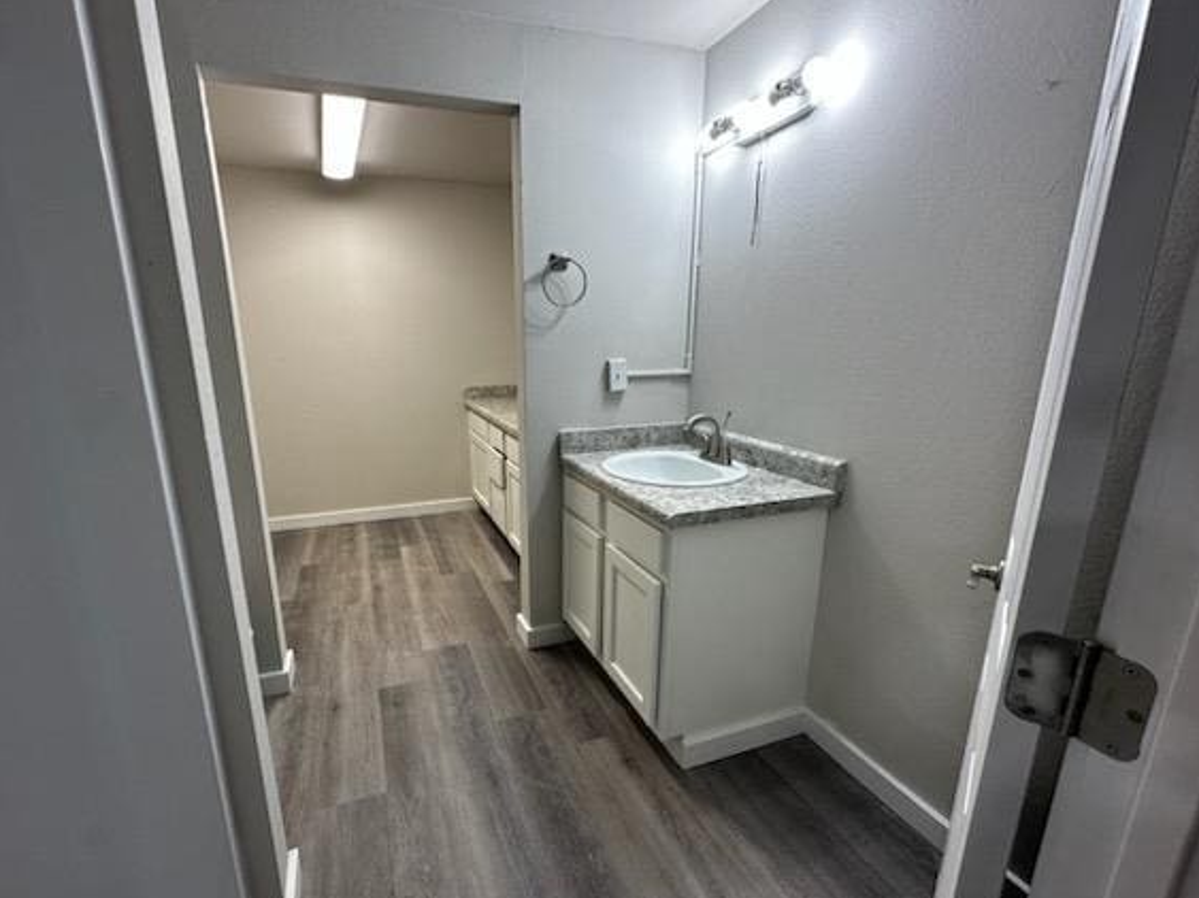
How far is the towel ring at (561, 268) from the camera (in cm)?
195.7
